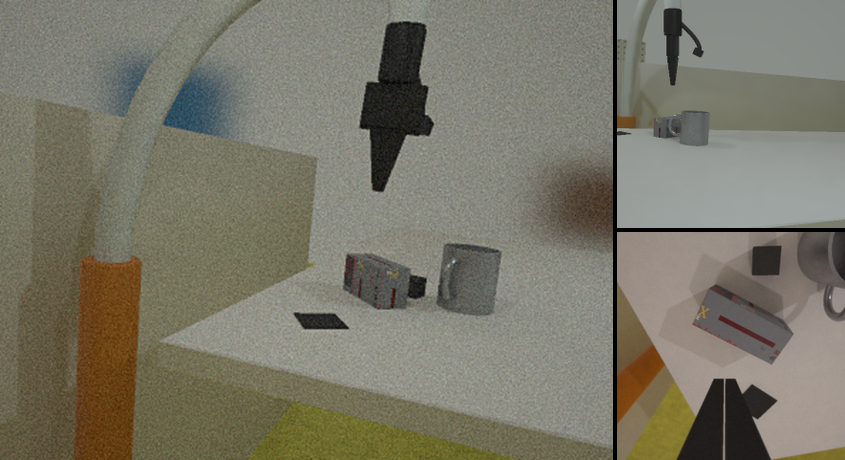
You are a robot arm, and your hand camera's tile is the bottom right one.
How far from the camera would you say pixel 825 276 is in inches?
6.84

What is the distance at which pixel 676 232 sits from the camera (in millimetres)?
226

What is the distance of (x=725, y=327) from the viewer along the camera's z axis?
0.698ft

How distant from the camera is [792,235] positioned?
21.9 centimetres

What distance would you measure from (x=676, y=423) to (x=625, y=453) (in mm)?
1046

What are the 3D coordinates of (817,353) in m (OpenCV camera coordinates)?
(0.136, 0.011, 0.283)

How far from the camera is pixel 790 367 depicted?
298 millimetres

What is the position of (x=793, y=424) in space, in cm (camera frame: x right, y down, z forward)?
(11.8, 14.8, 34.8)

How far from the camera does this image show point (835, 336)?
270mm

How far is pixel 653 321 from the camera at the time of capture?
28.1 cm

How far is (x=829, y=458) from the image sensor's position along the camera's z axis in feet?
5.24

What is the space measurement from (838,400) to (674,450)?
179.4 cm

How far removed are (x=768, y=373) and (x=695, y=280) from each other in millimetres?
189

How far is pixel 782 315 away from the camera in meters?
0.26

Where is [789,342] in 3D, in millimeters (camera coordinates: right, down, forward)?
(91, -6, 280)
